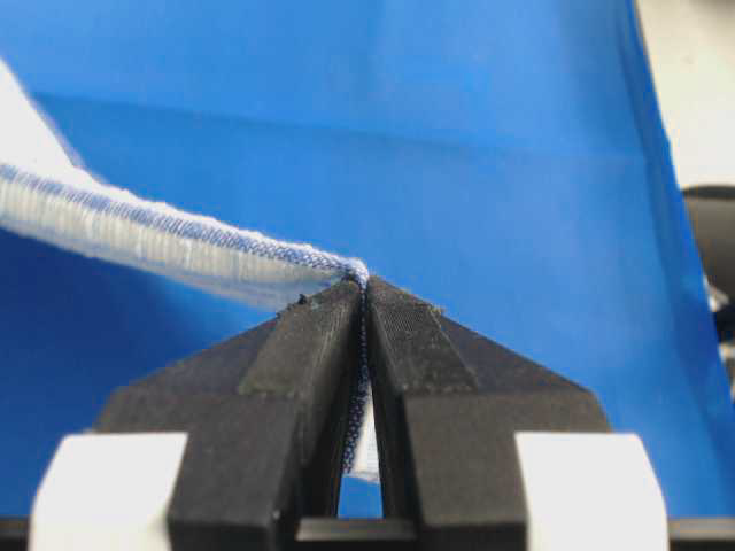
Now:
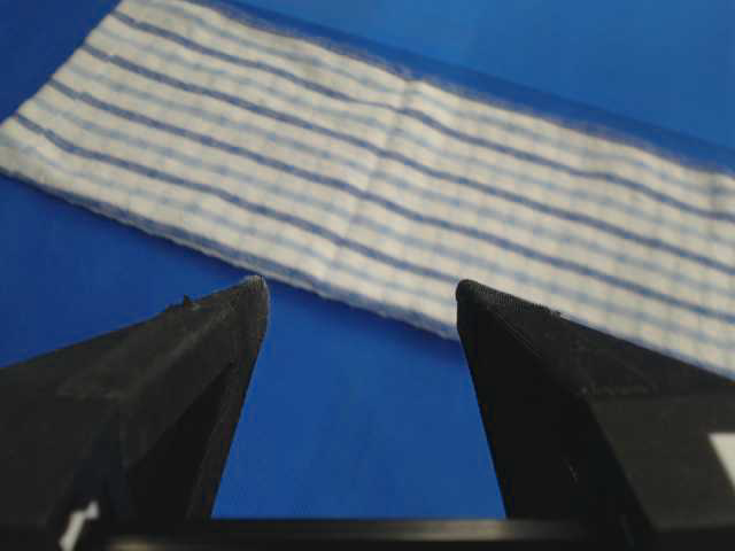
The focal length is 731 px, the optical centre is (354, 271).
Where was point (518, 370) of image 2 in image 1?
on the gripper
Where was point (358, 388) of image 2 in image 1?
out of view
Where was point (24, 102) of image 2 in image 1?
out of view
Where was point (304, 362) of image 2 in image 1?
out of view
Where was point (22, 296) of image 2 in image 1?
out of view
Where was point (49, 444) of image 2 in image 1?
on the gripper
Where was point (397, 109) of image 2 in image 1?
out of view
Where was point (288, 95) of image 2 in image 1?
out of view
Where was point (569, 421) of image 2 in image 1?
on the gripper
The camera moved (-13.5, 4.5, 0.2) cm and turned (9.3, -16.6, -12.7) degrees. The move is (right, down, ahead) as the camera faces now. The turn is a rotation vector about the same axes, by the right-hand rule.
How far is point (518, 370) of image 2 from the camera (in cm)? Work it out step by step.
In image 1: it moves with the camera, so can't triangulate
Depth ~ 11.8 cm
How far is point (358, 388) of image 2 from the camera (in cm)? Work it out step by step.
In image 1: out of view, so can't triangulate
Depth ~ 29.7 cm
